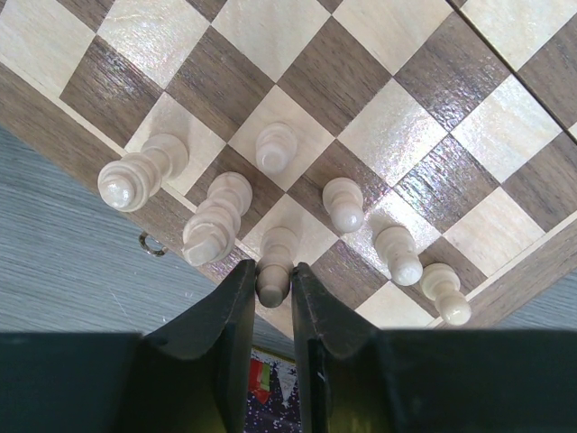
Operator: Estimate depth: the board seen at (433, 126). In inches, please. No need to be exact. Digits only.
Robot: 6
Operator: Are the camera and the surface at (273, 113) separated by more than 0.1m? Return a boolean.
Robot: True
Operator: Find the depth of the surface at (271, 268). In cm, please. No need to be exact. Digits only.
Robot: 14
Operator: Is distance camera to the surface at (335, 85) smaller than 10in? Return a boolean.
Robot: True
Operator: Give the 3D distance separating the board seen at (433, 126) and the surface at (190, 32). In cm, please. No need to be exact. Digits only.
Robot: 10
